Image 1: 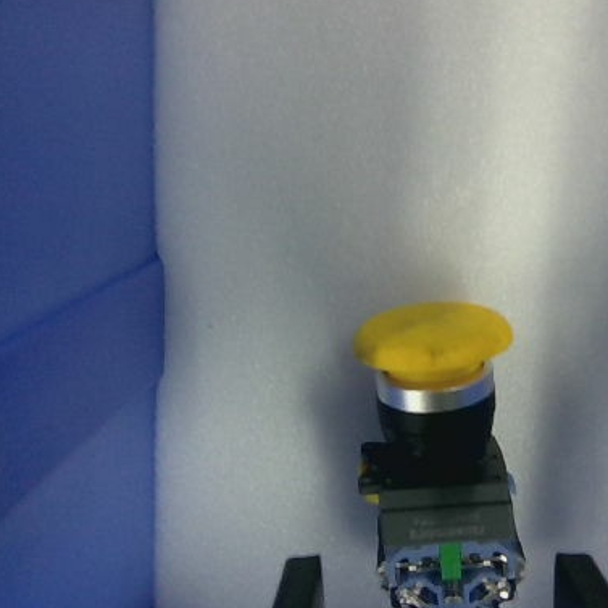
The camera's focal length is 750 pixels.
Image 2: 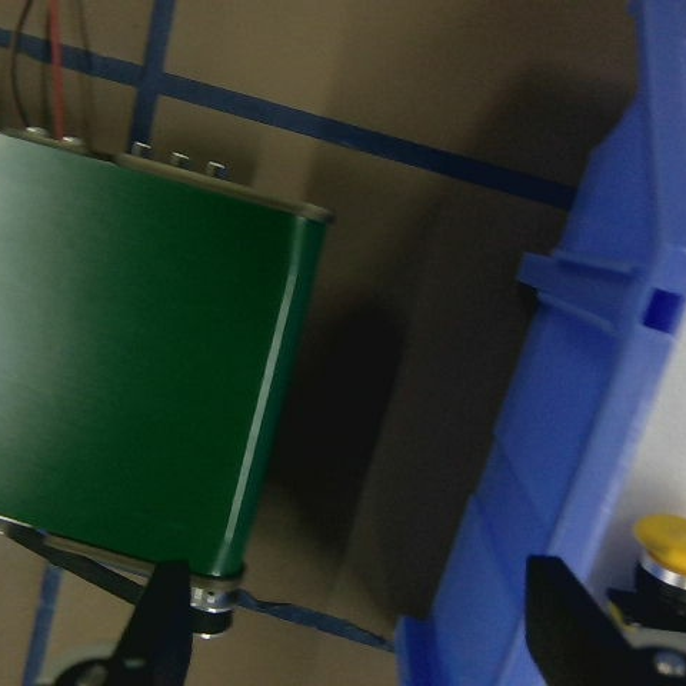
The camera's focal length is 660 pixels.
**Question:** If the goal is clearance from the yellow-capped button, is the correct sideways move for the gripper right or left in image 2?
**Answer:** left

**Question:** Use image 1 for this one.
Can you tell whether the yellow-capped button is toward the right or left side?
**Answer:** right

